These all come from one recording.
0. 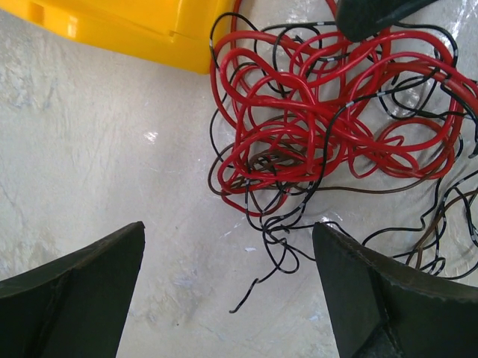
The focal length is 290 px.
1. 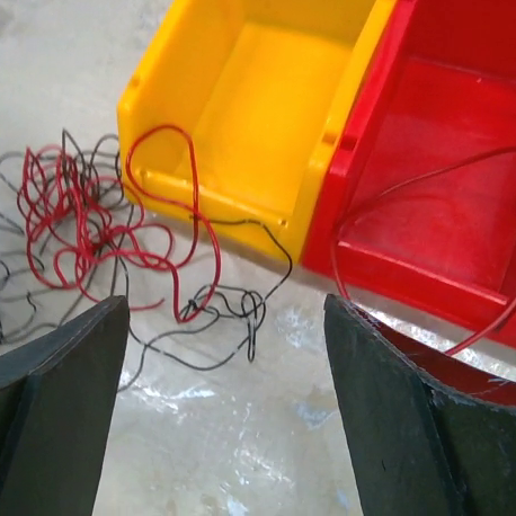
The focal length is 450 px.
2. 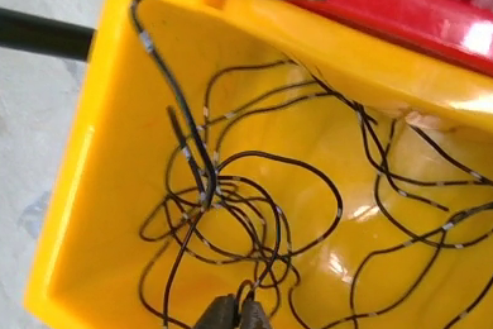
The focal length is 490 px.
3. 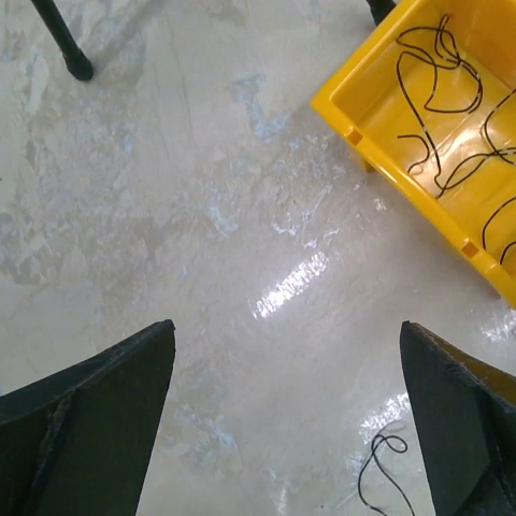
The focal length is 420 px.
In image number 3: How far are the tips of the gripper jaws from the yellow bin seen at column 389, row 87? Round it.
That's about 22 centimetres.
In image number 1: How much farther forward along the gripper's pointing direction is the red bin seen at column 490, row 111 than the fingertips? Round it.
17 centimetres or so.
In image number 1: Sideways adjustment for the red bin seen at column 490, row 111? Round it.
17 centimetres to the right or so.
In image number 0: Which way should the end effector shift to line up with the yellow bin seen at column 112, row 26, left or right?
Hmm, left.
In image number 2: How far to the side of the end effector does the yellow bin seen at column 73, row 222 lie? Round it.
Roughly 5 centimetres to the left for the yellow bin seen at column 73, row 222.
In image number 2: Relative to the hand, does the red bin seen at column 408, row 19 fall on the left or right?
Should be right.
